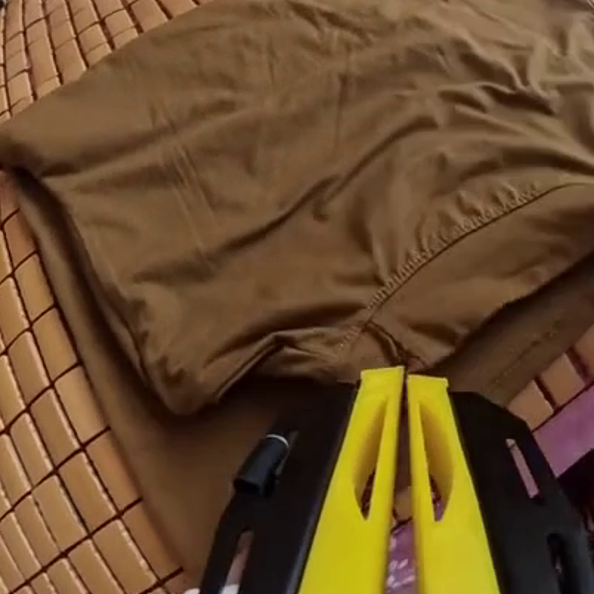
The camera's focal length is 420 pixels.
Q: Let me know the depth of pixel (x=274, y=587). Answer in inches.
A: 2.4
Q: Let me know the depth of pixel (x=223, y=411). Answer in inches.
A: 7.8
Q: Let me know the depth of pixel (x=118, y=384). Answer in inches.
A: 8.3
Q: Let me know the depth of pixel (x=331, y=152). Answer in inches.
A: 9.0
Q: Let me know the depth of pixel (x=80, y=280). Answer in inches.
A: 9.1
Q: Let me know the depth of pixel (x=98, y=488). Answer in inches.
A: 7.8
